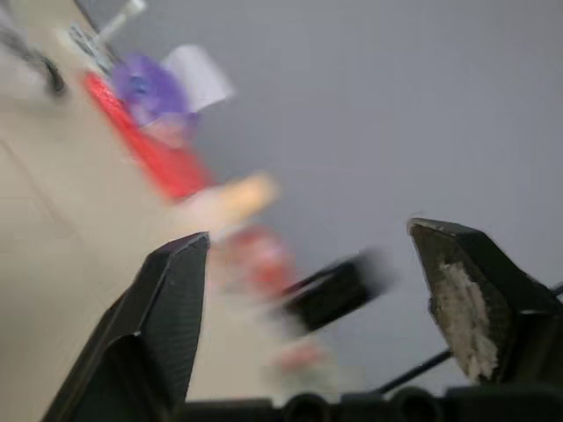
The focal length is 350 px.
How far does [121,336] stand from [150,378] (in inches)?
0.49

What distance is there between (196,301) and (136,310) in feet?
0.079

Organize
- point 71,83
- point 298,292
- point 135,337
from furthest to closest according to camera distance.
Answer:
point 298,292, point 71,83, point 135,337

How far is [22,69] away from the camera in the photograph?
0.331 metres

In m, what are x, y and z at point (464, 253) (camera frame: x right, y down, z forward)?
(0.039, 0.009, 0.073)

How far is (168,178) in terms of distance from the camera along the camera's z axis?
520 millimetres

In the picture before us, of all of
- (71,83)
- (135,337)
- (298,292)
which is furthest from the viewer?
(298,292)

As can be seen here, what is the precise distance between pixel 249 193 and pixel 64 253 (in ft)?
0.976

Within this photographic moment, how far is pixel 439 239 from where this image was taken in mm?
85

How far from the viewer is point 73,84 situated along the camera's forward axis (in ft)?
1.374

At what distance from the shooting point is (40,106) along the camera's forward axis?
0.329 m

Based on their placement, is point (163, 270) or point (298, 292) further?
point (298, 292)

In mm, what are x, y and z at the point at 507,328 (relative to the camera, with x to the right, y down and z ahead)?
(42, 22, 63)

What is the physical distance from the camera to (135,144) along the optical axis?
0.470m

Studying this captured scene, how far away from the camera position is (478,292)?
69 millimetres

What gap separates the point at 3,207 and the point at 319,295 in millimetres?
410

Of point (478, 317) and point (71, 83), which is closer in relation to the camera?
point (478, 317)

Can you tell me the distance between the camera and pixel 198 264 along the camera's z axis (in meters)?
0.094

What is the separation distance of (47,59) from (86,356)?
0.443 m

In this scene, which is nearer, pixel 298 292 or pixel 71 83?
pixel 71 83

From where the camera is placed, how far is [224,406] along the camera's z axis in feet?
0.188

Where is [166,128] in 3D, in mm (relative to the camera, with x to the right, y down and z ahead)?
(-178, -126, 522)
